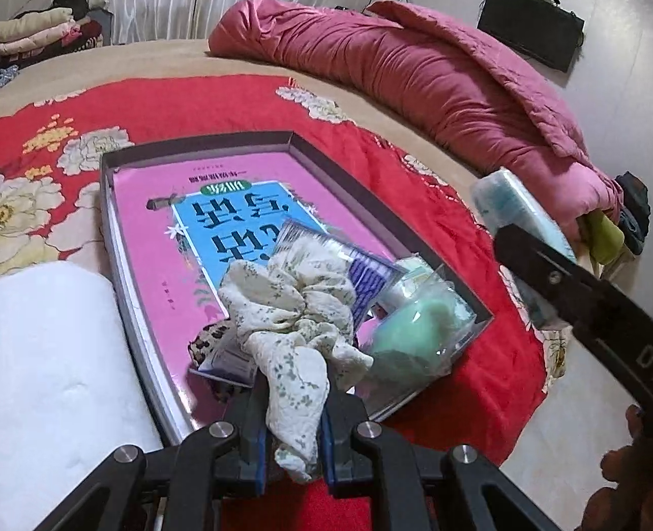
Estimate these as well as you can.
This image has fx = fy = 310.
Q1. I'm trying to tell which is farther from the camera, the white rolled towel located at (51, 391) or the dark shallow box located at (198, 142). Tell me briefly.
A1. The dark shallow box is further.

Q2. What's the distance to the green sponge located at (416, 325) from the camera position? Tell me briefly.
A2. I'd say 16.0 centimeters.

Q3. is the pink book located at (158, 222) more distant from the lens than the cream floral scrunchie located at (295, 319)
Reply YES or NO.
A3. YES

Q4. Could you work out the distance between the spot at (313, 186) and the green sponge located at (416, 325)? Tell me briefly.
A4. ~20.9 centimeters

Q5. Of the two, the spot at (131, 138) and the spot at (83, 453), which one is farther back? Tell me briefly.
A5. The spot at (131, 138) is deeper.

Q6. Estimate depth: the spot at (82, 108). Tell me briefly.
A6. It's 35.7 centimeters away.

